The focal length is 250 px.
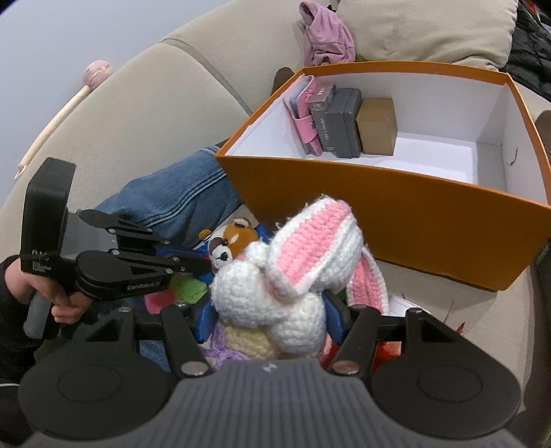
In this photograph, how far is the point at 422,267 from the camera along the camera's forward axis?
0.216 m

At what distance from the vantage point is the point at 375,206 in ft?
0.613

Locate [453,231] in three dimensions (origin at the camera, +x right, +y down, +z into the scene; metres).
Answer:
(0.132, -0.003, 0.155)

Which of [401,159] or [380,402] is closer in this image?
[380,402]

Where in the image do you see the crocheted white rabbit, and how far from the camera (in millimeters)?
[286,296], 101 millimeters

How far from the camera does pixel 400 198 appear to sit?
16.3 cm

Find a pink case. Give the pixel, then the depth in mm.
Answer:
[303, 113], 312 mm

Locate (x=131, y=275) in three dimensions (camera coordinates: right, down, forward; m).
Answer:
(-0.106, 0.030, 0.176)

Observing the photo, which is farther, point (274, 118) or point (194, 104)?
point (194, 104)

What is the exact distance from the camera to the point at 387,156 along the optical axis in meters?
0.307

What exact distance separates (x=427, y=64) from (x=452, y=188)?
212mm

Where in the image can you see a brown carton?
(377, 125)

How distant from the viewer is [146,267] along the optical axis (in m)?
0.193

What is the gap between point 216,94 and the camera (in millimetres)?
479

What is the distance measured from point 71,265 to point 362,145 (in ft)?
1.156

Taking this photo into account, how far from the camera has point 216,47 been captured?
444mm

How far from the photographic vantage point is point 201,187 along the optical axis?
35.6 cm

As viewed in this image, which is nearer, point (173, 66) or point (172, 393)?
point (172, 393)

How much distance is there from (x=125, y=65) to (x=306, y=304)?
22.98 inches

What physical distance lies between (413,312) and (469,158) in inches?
11.45

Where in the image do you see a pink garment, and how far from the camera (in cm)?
[327, 38], 43.5 cm
